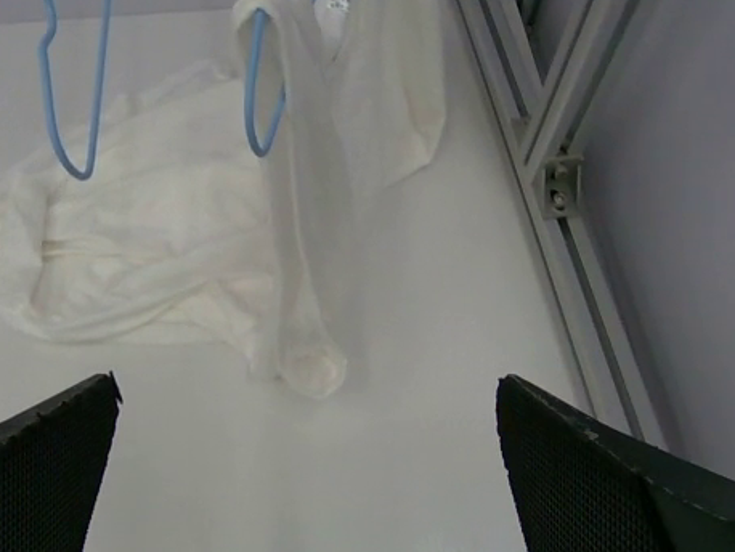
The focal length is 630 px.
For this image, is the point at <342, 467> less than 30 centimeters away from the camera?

No.

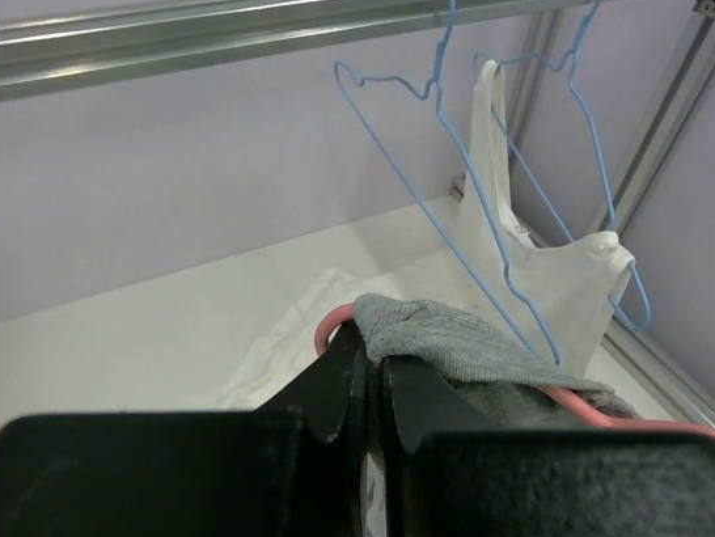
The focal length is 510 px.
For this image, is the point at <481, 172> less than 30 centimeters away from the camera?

No.

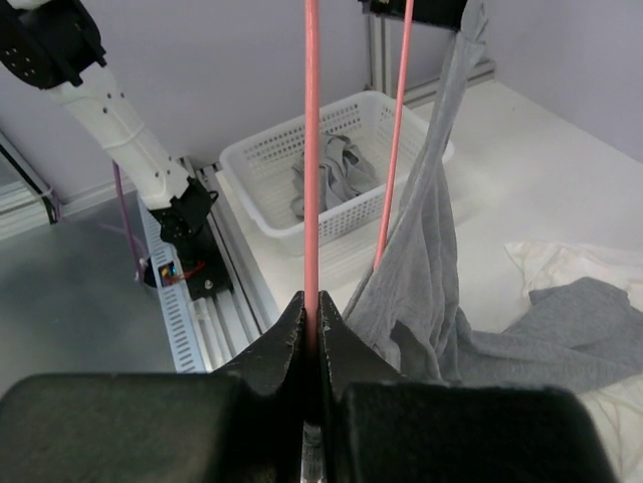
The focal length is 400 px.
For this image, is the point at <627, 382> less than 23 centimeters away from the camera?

No.

